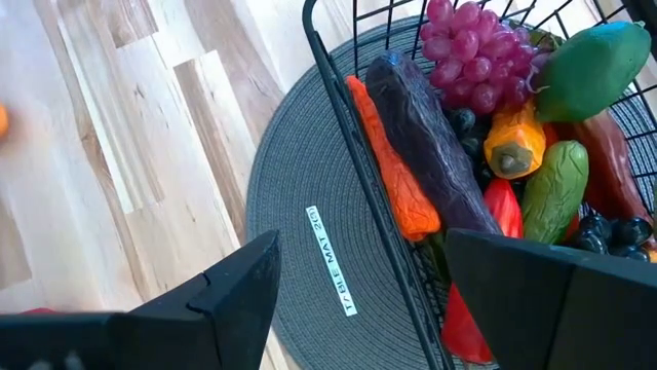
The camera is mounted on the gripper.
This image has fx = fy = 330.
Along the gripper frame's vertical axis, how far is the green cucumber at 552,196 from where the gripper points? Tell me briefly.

Go 2.8 centimetres down.

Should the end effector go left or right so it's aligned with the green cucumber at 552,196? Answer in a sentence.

With respect to the fingers, the green cucumber at 552,196 is located on the right.

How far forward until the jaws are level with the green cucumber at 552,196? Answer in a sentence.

Moving straight along its axis, the tool tip reaches the level of the green cucumber at 552,196 after 10.6 centimetres.

